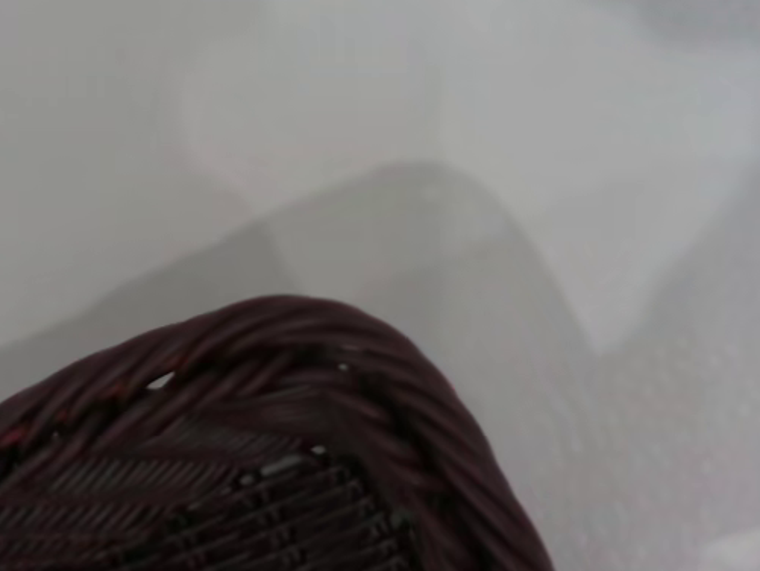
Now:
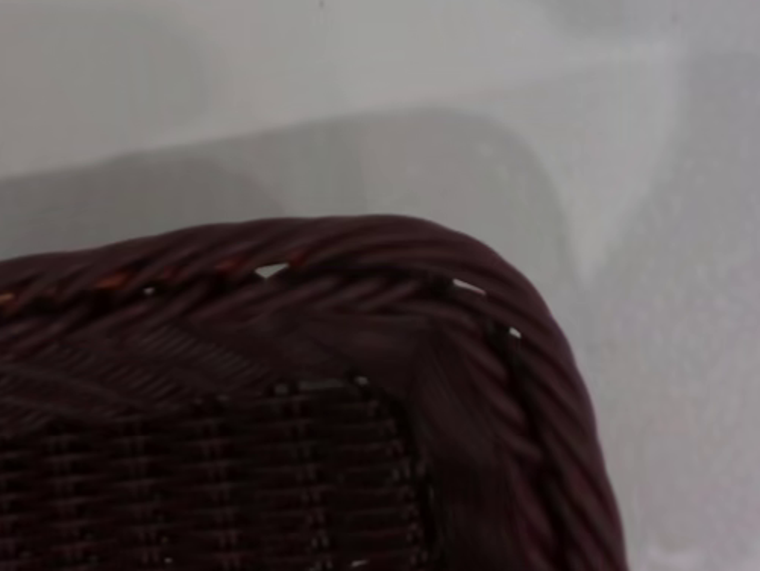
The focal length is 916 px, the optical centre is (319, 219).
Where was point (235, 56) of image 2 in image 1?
[291, 199]
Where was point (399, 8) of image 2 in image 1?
[460, 182]
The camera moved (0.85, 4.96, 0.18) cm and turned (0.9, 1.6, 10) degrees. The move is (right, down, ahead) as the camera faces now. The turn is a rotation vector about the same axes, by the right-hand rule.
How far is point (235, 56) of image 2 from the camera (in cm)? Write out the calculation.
Match in image 1: (291, 199)
Lens distortion: small
Without the rotation = (291, 199) rotated by (-0.9, -1.6, -10) degrees = (264, 221)
Disparity in y = 221 - 56 = 165 px
Pixels from centre = 221 - 219 = 2 px
Depth = (focal length × move down - pixels from centre × move ahead) / disparity = (916 × 4.96 - 2 × 0.18) / 165 = (4543.36 - 0.36) / 165 = 4543 / 165 = 27.5 cm
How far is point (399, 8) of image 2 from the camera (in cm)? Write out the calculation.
Match in image 1: (460, 182)
Lens distortion: small
Without the rotation = (460, 182) rotated by (-0.9, -1.6, -10) degrees = (427, 175)
Disparity in y = 175 - 8 = 167 px
Pixels from centre = 175 - 219 = -44 px
Depth = (focal length × move down - pixels from centre × move ahead) / disparity = (916 × 4.96 - (-44) × 0.18) / 167 = (4543.36 - (-7.92)) / 167 = 4551.28 / 167 = 27.3 cm
